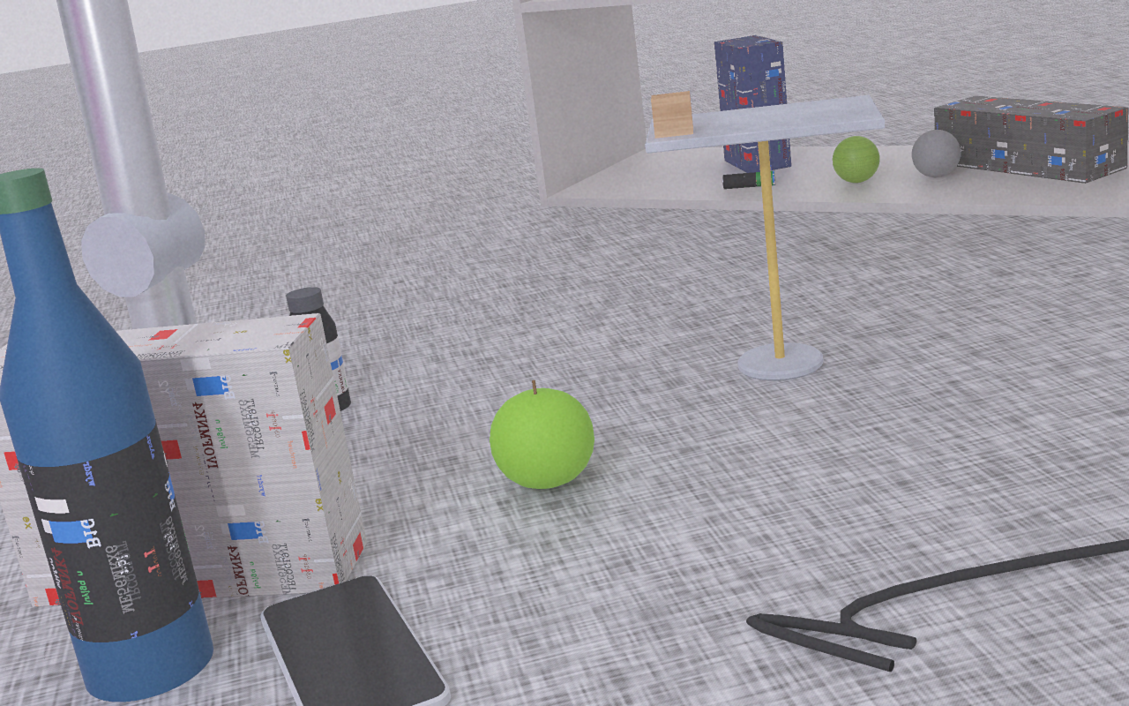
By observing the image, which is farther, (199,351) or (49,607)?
(49,607)

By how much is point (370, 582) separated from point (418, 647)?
92mm

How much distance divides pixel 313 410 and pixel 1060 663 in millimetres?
453

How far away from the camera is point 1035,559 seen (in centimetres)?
76.2

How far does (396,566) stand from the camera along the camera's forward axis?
2.846ft

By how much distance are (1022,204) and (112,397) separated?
105.2 centimetres

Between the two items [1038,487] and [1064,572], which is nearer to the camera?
[1064,572]

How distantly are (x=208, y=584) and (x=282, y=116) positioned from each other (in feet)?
7.006

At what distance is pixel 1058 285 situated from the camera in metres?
1.208

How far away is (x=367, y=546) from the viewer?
35.39 inches

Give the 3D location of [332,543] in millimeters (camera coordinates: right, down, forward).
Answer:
(-147, 121, 836)

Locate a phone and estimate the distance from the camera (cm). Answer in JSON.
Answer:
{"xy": [352, 649], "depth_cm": 76.2}

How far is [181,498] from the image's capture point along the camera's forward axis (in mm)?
834

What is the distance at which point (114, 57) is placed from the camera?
1.018 metres

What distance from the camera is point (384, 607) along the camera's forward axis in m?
0.802

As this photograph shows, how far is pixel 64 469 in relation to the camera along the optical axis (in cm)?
70.6

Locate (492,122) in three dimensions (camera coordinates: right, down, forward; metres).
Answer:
(-0.133, -0.426, 2.429)

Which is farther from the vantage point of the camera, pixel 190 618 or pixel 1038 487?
pixel 1038 487
